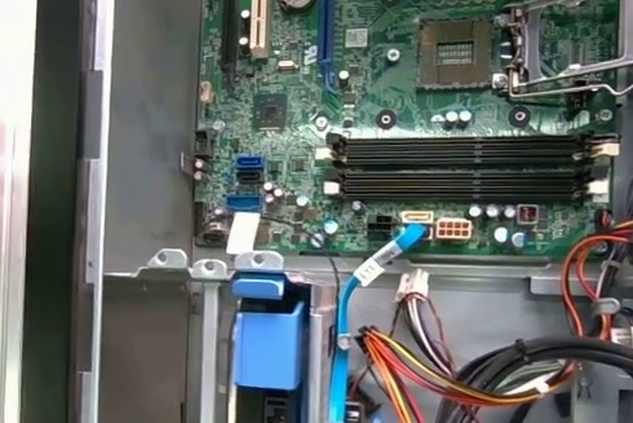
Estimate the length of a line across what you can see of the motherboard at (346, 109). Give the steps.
Physical span ≈ 24.4 cm
Opposite edges: (197, 108), (617, 113)
Apparent span = √((617 − 197)² + (113 − 108)²) = 420 px
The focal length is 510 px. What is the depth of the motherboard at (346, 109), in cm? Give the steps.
Depth = focal length × physical span ÷ apparent span = 510 × 24.4 ÷ 420 = 29.6 cm
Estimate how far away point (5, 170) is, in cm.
38.4
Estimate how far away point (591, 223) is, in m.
0.281
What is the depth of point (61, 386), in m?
0.178
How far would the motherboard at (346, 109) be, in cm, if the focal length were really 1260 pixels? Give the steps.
Depth = focal length × physical span ÷ apparent span = 1260 × 24.4 ÷ 420 = 73.2 cm
